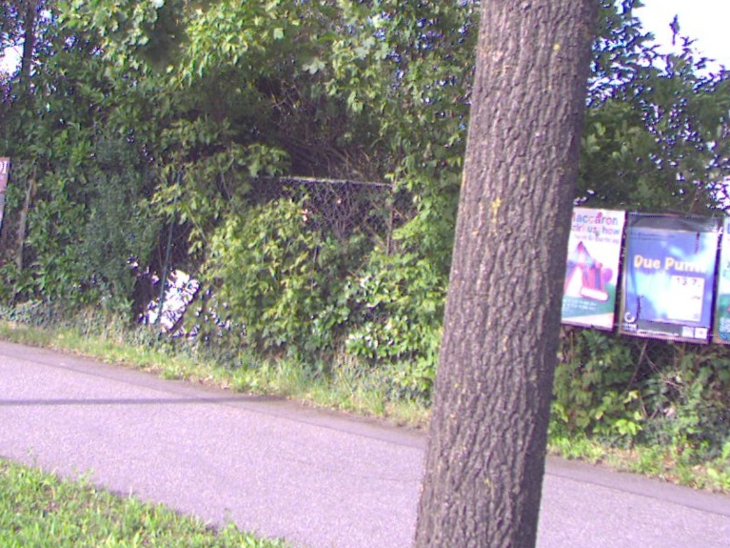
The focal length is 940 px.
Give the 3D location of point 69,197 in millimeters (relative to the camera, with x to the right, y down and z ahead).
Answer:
(-3159, -786, 9705)

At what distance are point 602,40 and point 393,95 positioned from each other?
525 cm

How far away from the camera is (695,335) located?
705cm

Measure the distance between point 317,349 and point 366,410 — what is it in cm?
73

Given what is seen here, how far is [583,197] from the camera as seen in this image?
2.27 metres

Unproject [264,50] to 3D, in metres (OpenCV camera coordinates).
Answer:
(-0.82, -1.70, 7.41)

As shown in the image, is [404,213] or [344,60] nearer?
[344,60]

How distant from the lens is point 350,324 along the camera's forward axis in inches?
322

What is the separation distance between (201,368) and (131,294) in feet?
4.01

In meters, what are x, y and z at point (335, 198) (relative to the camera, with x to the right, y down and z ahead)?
(-0.32, -0.72, 9.32)

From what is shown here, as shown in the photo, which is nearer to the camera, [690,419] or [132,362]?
[690,419]

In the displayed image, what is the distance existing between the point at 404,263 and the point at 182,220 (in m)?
2.69

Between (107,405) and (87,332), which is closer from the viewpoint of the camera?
(107,405)

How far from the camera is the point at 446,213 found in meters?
7.73

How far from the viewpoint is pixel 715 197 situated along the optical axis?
753 cm

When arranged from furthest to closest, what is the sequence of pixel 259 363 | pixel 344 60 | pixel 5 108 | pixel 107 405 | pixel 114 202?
1. pixel 5 108
2. pixel 114 202
3. pixel 259 363
4. pixel 344 60
5. pixel 107 405

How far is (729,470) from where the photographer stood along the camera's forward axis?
693cm

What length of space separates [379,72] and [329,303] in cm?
223

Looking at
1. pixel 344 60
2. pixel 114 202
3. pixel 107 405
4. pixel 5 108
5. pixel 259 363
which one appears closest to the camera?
pixel 107 405

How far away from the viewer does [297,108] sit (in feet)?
33.1

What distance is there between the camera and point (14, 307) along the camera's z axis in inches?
387

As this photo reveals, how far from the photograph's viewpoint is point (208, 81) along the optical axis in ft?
28.4

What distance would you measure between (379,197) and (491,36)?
5.93m
